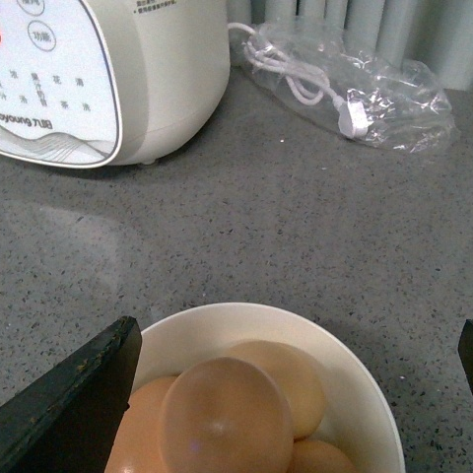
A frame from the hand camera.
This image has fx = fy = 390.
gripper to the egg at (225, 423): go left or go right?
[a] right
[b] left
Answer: [b]
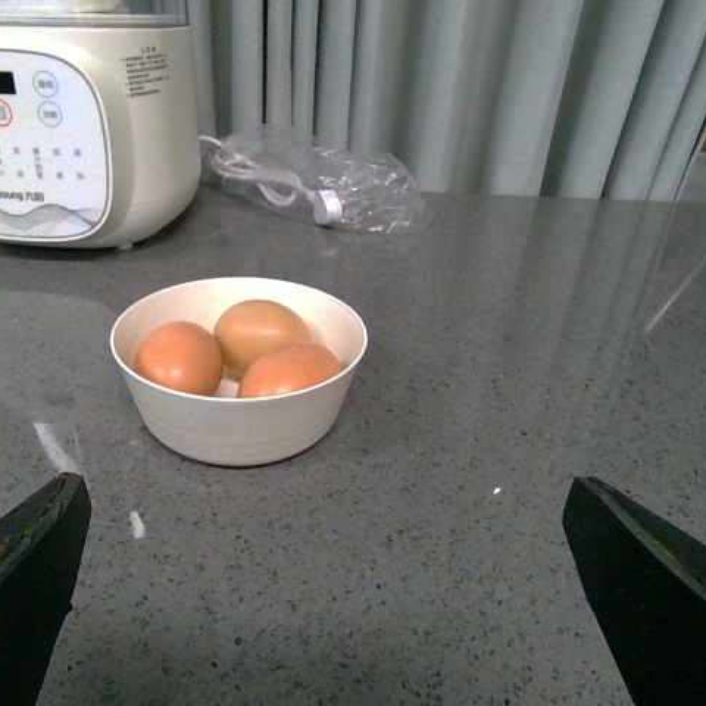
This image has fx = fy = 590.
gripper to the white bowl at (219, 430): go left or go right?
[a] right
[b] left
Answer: [b]
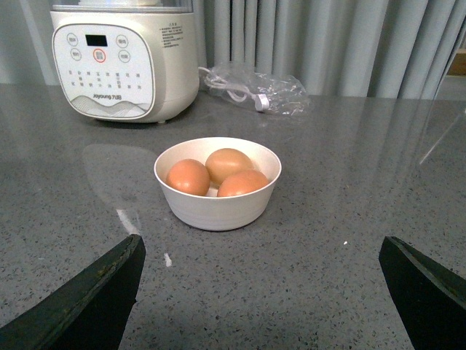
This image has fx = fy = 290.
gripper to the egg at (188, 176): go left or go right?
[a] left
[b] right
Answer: [a]
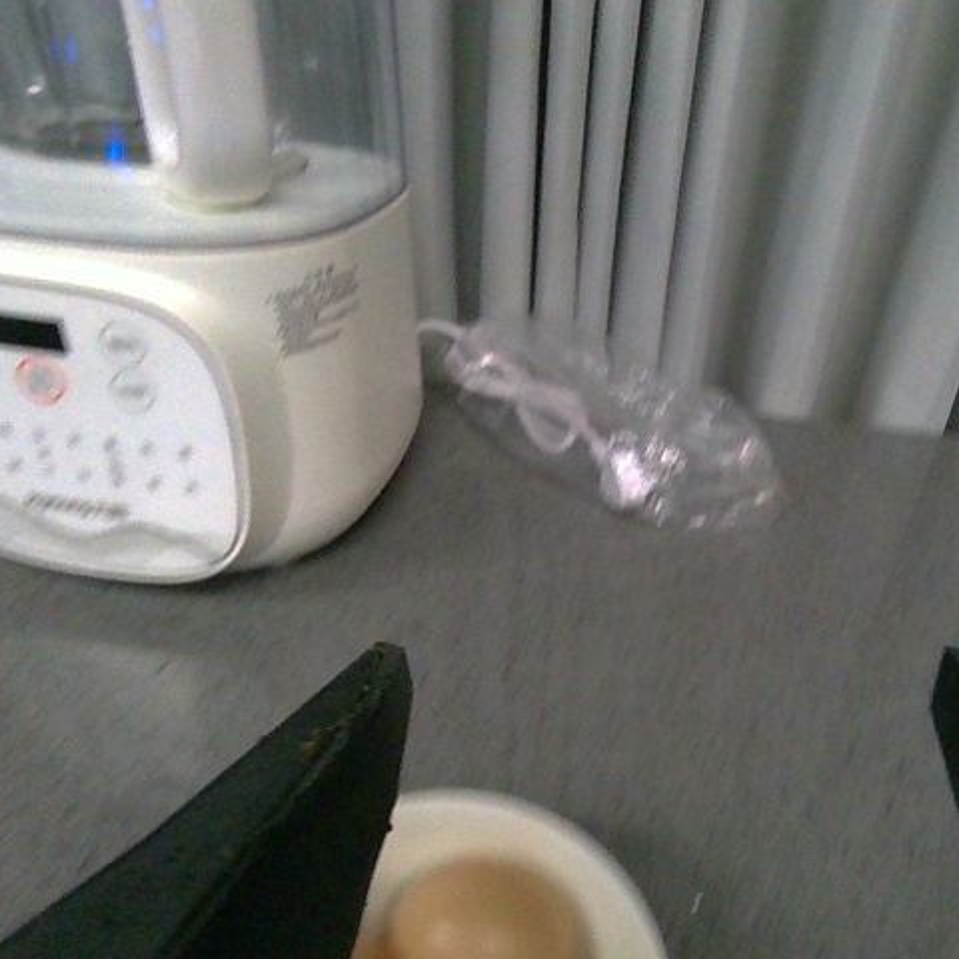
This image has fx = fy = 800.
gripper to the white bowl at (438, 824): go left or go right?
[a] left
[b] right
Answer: [a]
